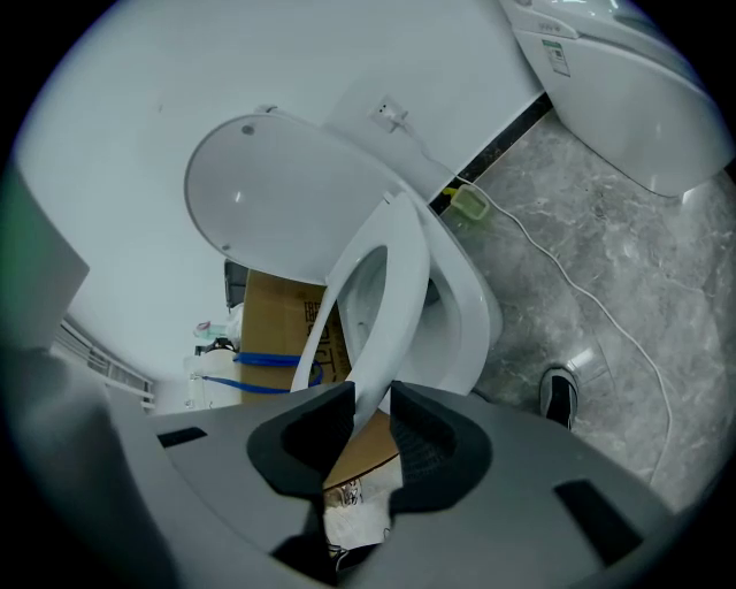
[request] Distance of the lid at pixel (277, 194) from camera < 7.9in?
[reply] Nope.
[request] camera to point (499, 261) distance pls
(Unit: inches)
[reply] About 20.6in.
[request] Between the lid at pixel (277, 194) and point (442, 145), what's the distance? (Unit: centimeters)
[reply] About 56.8cm.
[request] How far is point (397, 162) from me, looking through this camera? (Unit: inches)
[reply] About 19.9in.
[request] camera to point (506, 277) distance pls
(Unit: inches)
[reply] About 19.7in.
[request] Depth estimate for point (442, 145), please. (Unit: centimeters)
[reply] About 47.2cm.
